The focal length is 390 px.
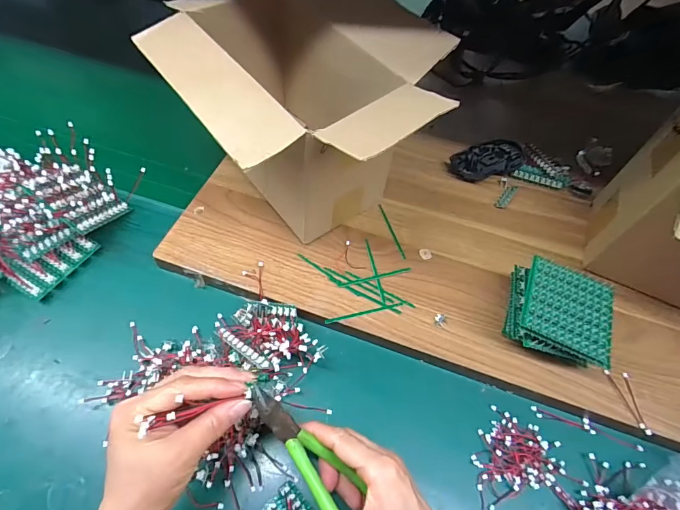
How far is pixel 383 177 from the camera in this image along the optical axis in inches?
18.58

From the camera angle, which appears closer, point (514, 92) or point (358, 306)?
point (358, 306)

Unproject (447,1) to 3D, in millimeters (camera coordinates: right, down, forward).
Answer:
(206, -488, 744)

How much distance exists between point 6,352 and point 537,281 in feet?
1.801

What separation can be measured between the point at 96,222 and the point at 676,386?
65.5cm

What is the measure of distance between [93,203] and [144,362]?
20.7 cm

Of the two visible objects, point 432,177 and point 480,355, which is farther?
point 432,177

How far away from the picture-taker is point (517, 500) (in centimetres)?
35.5

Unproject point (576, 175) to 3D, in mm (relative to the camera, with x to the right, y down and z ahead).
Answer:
(348, -118, 569)

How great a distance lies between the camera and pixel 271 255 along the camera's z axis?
0.453 metres

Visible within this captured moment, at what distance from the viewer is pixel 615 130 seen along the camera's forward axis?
26.66 inches

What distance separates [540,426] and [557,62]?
2.478ft

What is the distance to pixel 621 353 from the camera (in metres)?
0.423

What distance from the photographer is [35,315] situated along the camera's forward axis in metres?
0.425

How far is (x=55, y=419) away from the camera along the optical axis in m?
0.368

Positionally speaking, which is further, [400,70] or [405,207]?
[405,207]

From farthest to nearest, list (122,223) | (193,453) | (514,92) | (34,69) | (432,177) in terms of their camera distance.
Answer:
(34,69)
(514,92)
(432,177)
(122,223)
(193,453)

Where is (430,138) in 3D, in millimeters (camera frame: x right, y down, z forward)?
(139, -179, 593)

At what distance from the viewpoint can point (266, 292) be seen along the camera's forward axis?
0.425 m

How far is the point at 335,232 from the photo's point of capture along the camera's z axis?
0.476 metres

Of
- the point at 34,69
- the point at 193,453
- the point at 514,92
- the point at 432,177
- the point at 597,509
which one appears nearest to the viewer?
the point at 193,453

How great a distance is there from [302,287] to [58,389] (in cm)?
26.1

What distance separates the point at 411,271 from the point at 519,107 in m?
0.423
